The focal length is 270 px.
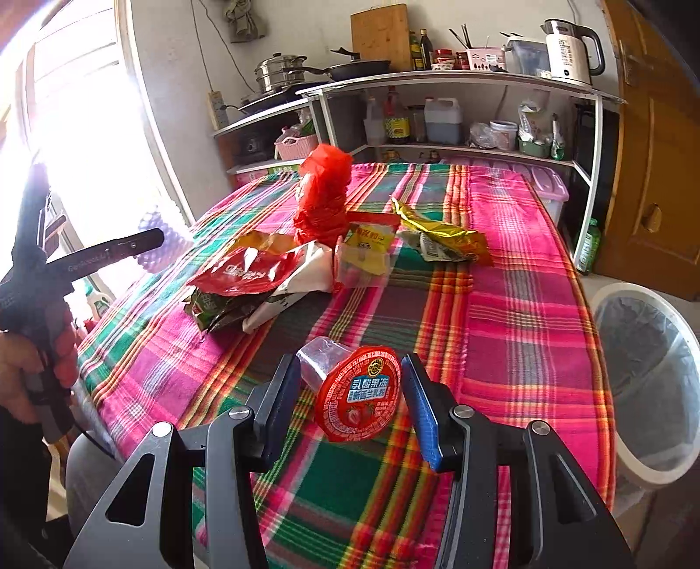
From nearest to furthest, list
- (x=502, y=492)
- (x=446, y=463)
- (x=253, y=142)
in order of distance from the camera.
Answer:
(x=446, y=463) < (x=502, y=492) < (x=253, y=142)

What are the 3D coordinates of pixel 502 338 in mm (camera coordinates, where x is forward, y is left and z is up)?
(158, -103, -29)

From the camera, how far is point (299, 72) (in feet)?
3.09

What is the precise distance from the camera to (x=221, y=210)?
475 millimetres

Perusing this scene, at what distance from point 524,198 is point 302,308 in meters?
0.32

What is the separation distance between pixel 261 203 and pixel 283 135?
848 mm

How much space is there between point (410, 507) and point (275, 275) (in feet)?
0.61

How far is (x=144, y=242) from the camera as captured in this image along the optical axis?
18.4cm

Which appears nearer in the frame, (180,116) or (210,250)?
(210,250)

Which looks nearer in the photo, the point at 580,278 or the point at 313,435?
the point at 313,435

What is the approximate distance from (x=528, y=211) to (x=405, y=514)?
332mm

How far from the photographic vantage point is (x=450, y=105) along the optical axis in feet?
2.87

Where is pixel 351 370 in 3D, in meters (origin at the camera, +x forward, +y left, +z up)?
(0.099, -0.001, -0.029)

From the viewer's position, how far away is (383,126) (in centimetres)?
107.7

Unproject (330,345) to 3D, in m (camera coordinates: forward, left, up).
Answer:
(0.127, 0.009, -0.024)

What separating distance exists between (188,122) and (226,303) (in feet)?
4.61

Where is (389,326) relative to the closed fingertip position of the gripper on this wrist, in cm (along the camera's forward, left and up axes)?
(5.8, -2.8, 1.4)

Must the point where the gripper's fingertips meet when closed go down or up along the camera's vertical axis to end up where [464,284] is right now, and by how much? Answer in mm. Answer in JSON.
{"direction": "up", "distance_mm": 45}

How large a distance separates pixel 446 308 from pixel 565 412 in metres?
0.11

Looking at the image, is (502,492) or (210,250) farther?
(210,250)

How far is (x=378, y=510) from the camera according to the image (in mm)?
99

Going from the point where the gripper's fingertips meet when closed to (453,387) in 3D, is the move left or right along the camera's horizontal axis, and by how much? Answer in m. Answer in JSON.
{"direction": "right", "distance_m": 0.060}

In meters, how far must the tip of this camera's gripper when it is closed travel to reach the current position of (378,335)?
0.06

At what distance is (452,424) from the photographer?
0.07 metres

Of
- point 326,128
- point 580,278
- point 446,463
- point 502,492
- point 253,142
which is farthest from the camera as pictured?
point 253,142

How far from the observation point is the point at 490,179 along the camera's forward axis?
354mm

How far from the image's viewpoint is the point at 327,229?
228 mm
